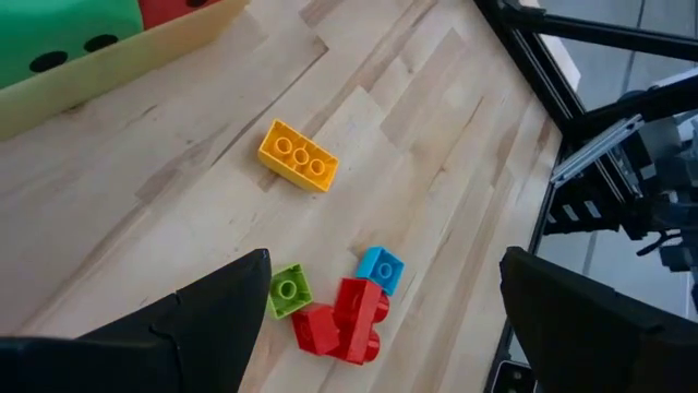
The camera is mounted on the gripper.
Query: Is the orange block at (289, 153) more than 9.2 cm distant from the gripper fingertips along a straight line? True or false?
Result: True.
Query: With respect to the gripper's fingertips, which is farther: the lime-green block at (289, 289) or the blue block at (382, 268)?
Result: The blue block.
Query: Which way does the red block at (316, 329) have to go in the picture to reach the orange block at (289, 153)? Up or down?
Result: Up.
